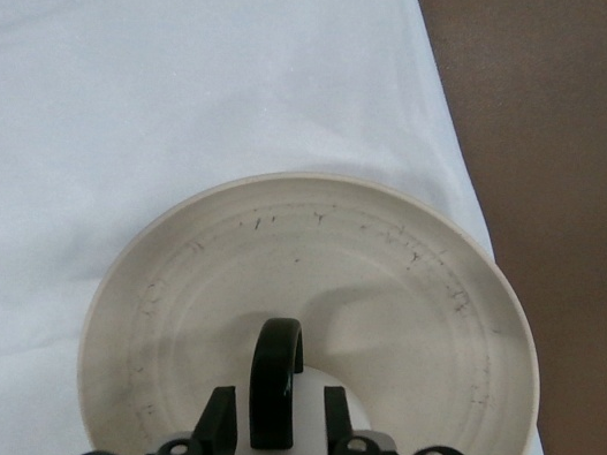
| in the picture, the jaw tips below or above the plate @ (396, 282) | below |
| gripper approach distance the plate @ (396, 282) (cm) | 7 |
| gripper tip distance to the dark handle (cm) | 1 |
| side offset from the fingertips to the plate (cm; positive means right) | 6 |
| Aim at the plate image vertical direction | up |
